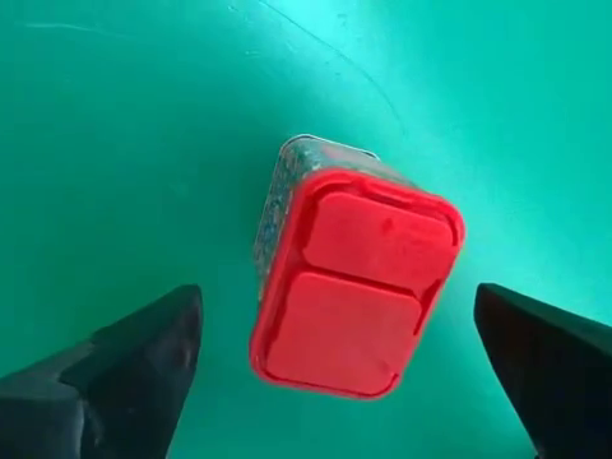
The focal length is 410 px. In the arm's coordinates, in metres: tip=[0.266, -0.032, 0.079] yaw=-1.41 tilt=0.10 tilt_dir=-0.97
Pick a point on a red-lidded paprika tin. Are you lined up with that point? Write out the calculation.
Red-lidded paprika tin: at (353, 283)
Where the gripper would land: (342, 292)
Offset right in the image ≈ 0.003 m
Offset up in the image ≈ 0.002 m
Image right, in the arm's axes = (cos(yaw), sin(yaw)) = (cos(-1.41), sin(-1.41)) = (0.160, -0.987)
Image up, in the arm's axes = (-sin(yaw), cos(yaw)) = (0.987, 0.160)
Move = offset right × image right + offset up × image up = 0.003 × (0.160, -0.987) + 0.002 × (0.987, 0.160) = (0.002, -0.003) m
Target = tip + move = (0.266, -0.032) + (0.002, -0.003) = (0.268, -0.035) m
Length of the move = √(0.002² + (-0.003)²) = 0.004 m
Lined up (within 0.02 m)? 0.004 < 0.02, so yes
